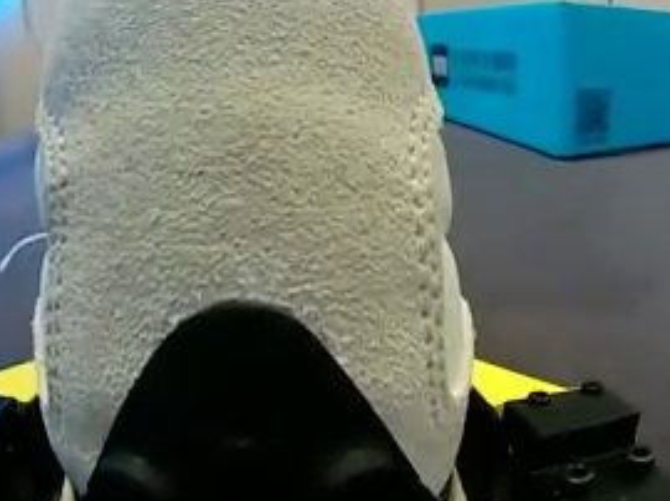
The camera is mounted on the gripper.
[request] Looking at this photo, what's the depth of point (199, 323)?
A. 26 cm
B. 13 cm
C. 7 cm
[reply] C. 7 cm
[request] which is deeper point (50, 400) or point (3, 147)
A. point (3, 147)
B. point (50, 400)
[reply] A. point (3, 147)
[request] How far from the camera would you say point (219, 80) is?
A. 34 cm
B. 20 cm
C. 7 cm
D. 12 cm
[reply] C. 7 cm
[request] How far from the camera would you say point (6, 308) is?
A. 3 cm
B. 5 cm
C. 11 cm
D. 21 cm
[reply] D. 21 cm
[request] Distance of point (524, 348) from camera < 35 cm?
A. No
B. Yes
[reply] B. Yes
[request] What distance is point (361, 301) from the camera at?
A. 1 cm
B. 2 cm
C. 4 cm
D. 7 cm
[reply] D. 7 cm
